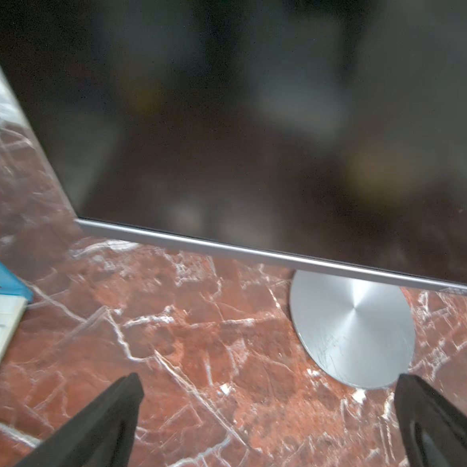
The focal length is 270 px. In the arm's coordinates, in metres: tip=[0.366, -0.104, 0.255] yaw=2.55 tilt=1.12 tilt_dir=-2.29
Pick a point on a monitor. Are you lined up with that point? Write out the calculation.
Monitor: pixel (301, 124)
Spot straight below the gripper: (209, 427)
Gap right in the image ~ 0.001 m
Gap up in the image ~ 0.081 m
Image right, in the arm's axes = (cos(yaw), sin(yaw)) = (cos(2.55), sin(2.55)) = (-0.830, 0.558)
Image up, in the arm's axes = (-sin(yaw), cos(yaw)) = (-0.558, -0.830)
Move = gap right * image right + gap up * image up = 0.001 * (-0.830, 0.558) + 0.081 * (-0.558, -0.830) = (-0.046, -0.067) m
New position = tip + move = (0.366, -0.104) + (-0.046, -0.067) = (0.320, -0.171) m
Length of the move = sqrt((-0.046)**2 + (-0.067)**2) = 0.081 m
Lined up (within 0.02 m)? 0.081 >= 0.02, so no
